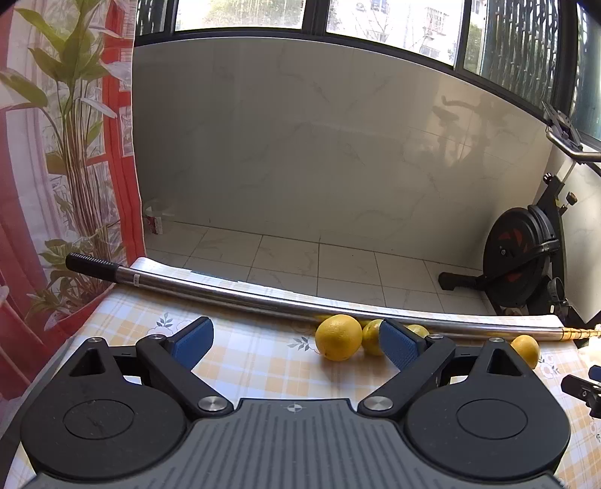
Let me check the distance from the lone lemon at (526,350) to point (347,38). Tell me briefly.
roughly 134.0 cm
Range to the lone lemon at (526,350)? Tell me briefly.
Approximately 30.3 cm.
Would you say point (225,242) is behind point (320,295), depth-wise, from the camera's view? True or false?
true
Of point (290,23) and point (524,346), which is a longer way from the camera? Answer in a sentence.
Point (290,23) is further.
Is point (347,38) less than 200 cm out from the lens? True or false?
true
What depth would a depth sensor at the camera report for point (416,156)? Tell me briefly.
Depth: 115.9 cm.
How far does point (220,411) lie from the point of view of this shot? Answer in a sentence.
Point (220,411) sits about 5.8 cm away.
